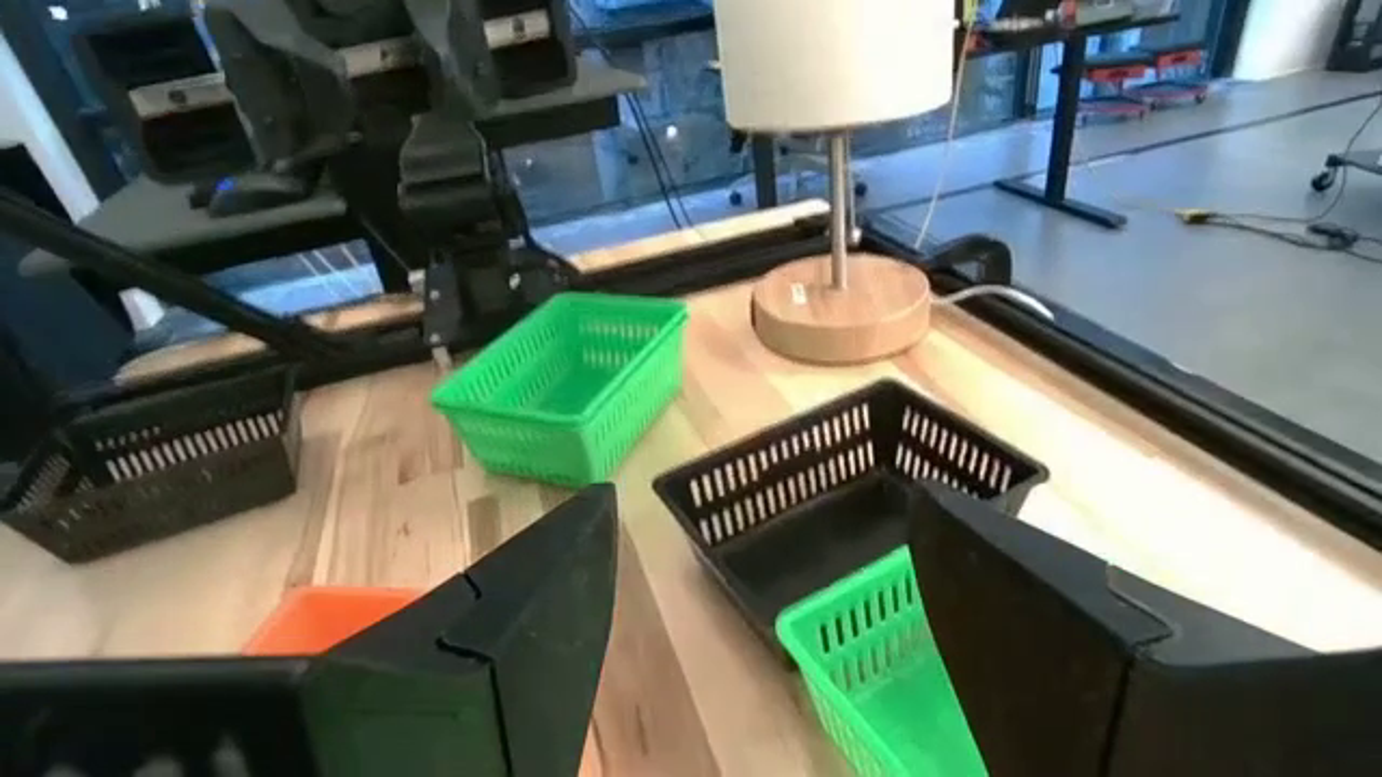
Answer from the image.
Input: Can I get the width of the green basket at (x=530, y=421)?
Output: 6.6 inches.
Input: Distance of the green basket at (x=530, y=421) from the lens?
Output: 15.7 inches.
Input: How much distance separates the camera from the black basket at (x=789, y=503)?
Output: 15.4 inches.
